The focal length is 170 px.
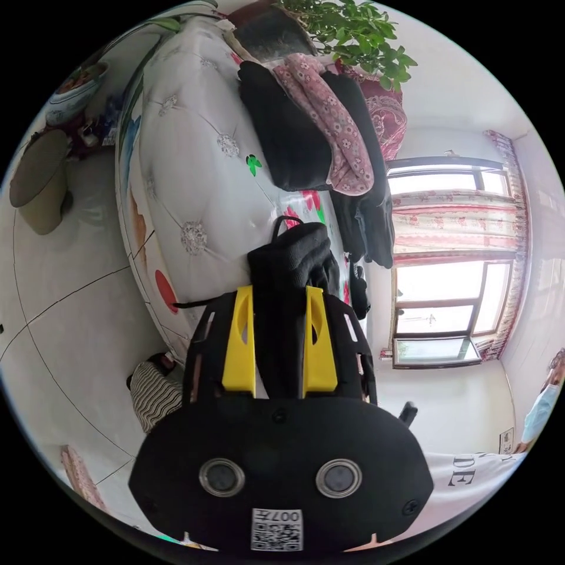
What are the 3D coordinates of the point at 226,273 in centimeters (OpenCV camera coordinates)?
(-5.6, -1.3, 15.4)

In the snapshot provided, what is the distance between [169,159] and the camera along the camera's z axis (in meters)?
0.115

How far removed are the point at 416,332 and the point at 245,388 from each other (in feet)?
9.656

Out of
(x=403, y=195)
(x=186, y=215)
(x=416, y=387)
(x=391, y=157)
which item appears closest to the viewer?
(x=186, y=215)

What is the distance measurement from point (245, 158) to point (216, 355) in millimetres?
207

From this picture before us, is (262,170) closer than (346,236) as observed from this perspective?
Yes

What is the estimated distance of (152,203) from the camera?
15.3 cm

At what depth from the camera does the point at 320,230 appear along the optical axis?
197 mm

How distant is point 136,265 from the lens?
1.084ft

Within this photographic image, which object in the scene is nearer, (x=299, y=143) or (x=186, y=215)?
(x=186, y=215)

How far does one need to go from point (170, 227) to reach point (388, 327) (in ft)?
8.574

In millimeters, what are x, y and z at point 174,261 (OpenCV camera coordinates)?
(-130, -31, 169)

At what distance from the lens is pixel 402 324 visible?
6.870 feet

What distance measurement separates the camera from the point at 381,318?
6.791 ft

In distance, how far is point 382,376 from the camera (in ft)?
6.567

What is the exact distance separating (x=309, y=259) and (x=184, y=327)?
261mm

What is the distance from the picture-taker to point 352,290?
78.7 centimetres

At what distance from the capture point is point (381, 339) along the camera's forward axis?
7.257ft

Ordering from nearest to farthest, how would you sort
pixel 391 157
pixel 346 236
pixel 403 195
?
pixel 346 236
pixel 391 157
pixel 403 195

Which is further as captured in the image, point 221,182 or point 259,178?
point 259,178

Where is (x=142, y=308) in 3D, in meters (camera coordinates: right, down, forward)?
(-0.659, 0.100, 0.593)

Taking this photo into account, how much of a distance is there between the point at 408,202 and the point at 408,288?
1.170 m

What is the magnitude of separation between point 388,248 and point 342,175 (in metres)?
0.540
